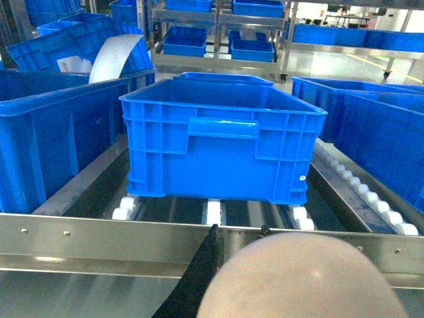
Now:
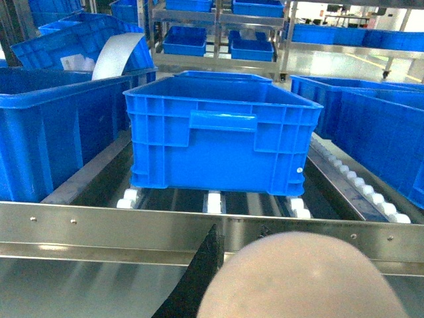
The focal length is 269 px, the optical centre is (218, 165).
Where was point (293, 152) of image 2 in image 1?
[296, 160]
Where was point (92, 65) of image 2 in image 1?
[89, 67]
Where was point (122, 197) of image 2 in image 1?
[118, 206]
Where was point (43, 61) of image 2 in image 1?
[39, 63]
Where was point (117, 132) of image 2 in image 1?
[114, 137]
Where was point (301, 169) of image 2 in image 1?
[304, 177]
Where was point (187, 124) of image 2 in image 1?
[185, 130]
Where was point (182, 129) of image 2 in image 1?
[181, 136]
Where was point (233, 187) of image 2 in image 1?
[233, 196]
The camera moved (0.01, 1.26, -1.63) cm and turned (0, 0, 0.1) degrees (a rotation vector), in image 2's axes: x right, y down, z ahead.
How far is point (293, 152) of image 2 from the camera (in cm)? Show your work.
In image 1: (296, 160)
Lens distortion: small
Without the rotation = (296, 160) rotated by (0, 0, -0.1) degrees = (296, 160)
Shift in y = 160 - 152 = 8 px, too small to triangulate
Depth by eye ≈ 43.6 cm
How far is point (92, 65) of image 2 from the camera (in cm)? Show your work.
In image 1: (89, 67)
Lens distortion: small
Without the rotation = (89, 67) rotated by (0, 0, -0.1) degrees = (89, 67)
Shift in x = 89 - 92 = -3 px, too small to triangulate
Depth by eye ≈ 79.5 cm
